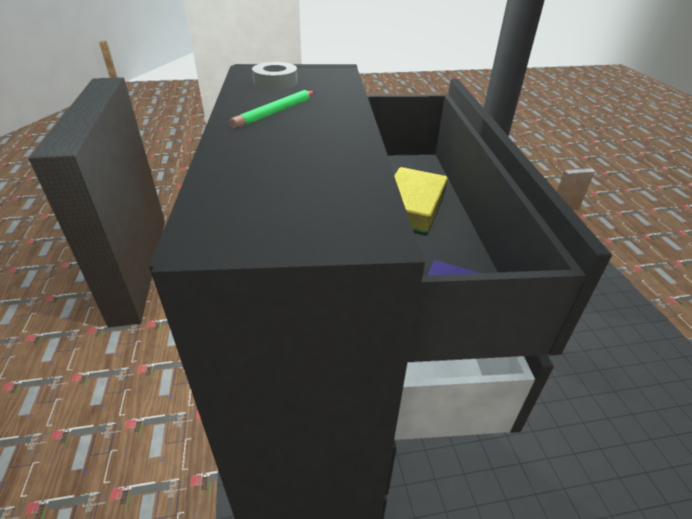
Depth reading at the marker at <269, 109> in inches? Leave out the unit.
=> 19.9
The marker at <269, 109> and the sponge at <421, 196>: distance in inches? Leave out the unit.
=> 8.7
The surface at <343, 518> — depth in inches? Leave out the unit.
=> 22.9
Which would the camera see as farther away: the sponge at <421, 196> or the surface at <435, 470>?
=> surface at <435, 470>
